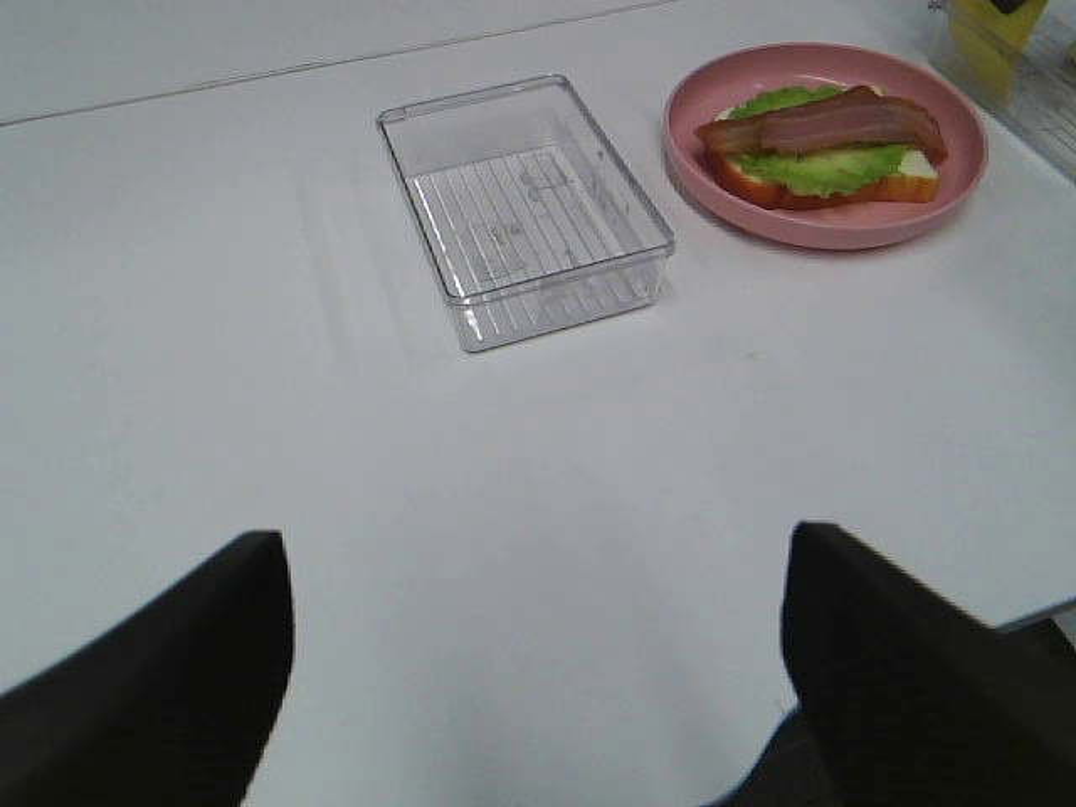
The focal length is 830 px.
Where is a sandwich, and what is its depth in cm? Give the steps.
Location: (797, 147)
Endpoints: (705, 147), (945, 147)
Span in pixels = 945 − 705 = 240 px
True span ≈ 15.5 cm
Depth = focal length × true span ÷ span in pixels = 830 × 15.5 ÷ 240 = 53.6 cm
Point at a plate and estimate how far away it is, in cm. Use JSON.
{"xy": [742, 74], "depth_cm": 62.2}
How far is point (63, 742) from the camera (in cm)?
6.8
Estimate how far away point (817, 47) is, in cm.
61.9
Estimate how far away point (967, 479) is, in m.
0.413
